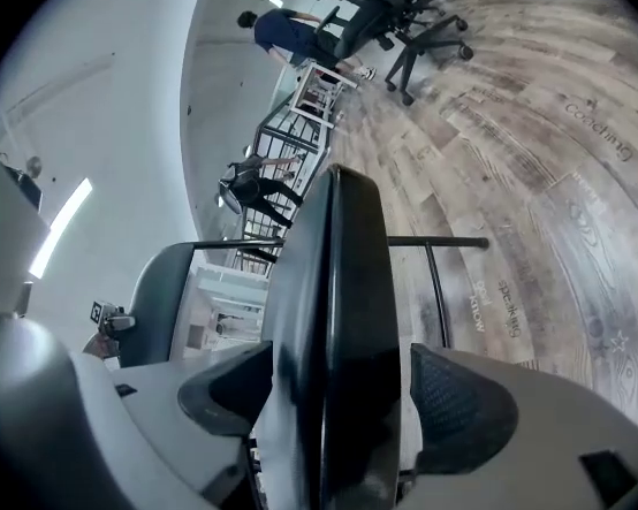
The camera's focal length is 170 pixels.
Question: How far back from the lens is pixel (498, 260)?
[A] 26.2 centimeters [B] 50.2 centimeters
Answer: [A]

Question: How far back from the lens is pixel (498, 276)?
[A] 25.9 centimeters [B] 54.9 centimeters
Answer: [A]

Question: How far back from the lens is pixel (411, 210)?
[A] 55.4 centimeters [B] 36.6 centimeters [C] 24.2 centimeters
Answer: [A]

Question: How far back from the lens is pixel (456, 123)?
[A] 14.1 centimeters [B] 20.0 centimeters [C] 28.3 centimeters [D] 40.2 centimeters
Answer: [D]

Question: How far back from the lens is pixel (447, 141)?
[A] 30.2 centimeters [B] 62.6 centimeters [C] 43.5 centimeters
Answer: [C]

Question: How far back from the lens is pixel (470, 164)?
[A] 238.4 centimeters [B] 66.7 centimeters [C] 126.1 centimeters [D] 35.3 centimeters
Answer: [D]

